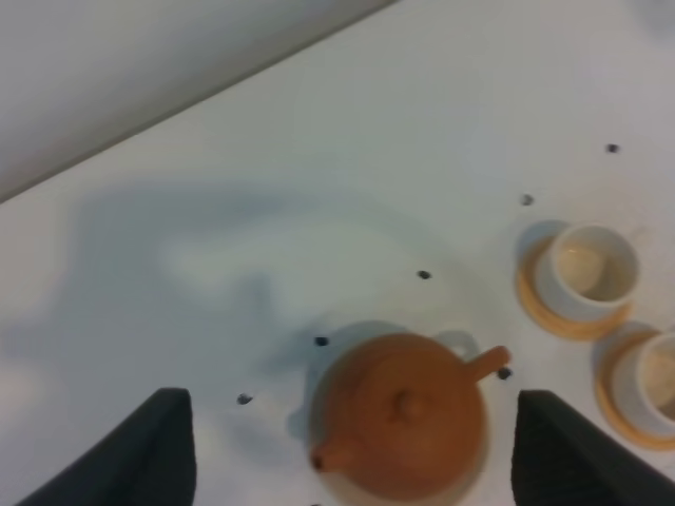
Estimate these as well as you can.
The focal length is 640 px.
Operator: Length of the straight line joining the spot at x=519, y=209 and the teapot seen at x=401, y=416, in centimeters? Leave out the unit.
Robot: 18.5
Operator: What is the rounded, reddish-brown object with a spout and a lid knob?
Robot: A teapot
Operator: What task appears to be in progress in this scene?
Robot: Preparing or serving tea
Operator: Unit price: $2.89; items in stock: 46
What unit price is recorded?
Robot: The recorded unit price is $2.89.
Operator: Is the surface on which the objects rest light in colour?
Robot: Yes, it is.
